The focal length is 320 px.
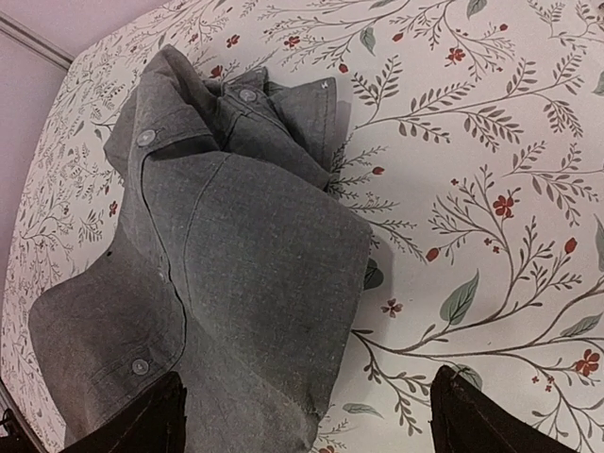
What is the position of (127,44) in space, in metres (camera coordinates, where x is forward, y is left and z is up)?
(0.392, 0.271, 0.278)

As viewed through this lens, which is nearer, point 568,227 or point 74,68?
point 568,227

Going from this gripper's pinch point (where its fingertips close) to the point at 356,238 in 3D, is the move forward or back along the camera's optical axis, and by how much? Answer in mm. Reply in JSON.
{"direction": "forward", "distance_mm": 47}

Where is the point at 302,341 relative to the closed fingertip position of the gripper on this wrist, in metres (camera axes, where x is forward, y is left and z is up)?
(0.035, 0.002, 0.004)

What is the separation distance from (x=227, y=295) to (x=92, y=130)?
0.381m

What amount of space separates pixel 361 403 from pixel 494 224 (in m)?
0.127

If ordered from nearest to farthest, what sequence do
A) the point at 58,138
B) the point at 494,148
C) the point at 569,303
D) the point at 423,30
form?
1. the point at 569,303
2. the point at 494,148
3. the point at 423,30
4. the point at 58,138

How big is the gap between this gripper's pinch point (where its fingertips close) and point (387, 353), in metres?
0.090

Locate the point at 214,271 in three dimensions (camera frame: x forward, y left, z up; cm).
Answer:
(13.7, 3.9, -2.0)

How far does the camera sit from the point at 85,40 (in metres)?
0.475

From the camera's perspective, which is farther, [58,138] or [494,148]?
[58,138]

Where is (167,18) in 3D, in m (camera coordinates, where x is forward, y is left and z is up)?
(0.360, 0.191, 0.290)

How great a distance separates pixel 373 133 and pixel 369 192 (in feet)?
0.135

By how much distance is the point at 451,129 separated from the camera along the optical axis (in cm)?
18.0

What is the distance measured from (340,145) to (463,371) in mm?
158

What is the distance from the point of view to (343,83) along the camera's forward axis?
0.717 ft

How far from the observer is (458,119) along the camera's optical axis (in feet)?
0.589

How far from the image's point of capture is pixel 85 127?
0.378 meters

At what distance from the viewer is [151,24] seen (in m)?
0.377

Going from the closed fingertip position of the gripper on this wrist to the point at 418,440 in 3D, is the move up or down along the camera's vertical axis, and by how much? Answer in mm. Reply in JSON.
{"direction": "down", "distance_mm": 71}

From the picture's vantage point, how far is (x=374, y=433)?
15.8 cm

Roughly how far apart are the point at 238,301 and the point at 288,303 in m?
0.022

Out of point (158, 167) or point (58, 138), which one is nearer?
point (158, 167)

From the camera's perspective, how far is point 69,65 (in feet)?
1.766

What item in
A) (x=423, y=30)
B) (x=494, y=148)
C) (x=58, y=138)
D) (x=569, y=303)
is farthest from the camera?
(x=58, y=138)

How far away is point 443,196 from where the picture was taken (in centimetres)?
17.5

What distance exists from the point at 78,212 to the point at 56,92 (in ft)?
1.493
